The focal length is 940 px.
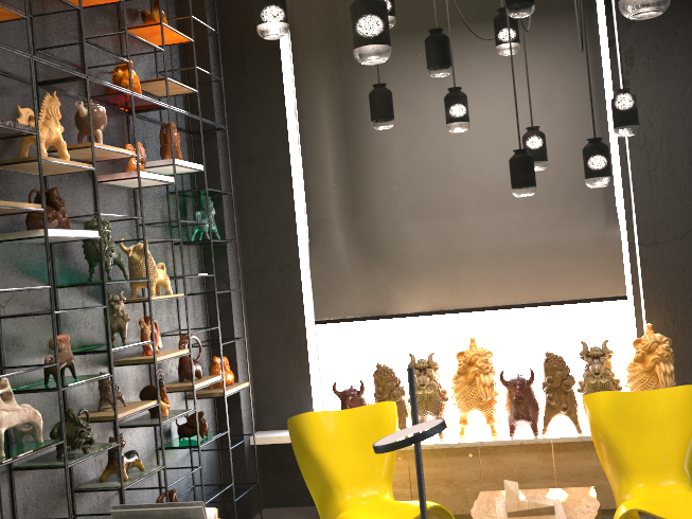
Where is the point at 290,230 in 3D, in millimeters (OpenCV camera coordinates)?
(-398, -211, 6786)

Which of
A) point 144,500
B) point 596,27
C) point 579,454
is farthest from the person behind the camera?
point 596,27

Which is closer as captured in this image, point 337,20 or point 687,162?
point 687,162

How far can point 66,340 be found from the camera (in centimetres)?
441

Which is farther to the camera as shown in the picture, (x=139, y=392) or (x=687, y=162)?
(x=687, y=162)

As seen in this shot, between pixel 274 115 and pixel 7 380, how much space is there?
11.1ft

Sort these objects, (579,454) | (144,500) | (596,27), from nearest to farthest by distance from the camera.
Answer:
(144,500) → (579,454) → (596,27)

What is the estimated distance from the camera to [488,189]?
648 cm

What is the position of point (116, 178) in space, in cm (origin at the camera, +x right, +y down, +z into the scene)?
(-126, -44, 513)

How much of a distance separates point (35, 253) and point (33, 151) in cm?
50

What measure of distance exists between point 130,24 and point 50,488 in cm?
287

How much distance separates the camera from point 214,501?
6.07 meters

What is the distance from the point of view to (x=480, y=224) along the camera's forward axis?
6.49 meters

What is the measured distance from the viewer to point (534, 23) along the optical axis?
6.40 metres

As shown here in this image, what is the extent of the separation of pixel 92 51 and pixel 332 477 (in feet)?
8.99

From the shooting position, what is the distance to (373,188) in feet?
21.7

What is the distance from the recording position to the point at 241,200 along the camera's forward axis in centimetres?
687

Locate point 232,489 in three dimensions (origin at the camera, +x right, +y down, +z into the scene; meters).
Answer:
(-0.73, 1.48, 6.03)

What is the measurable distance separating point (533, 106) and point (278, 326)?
2388 millimetres

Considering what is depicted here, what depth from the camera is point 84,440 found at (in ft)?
13.8

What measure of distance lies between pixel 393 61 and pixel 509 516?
10.7ft

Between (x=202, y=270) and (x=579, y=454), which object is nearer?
(x=579, y=454)

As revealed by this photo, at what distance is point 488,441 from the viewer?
5.85m
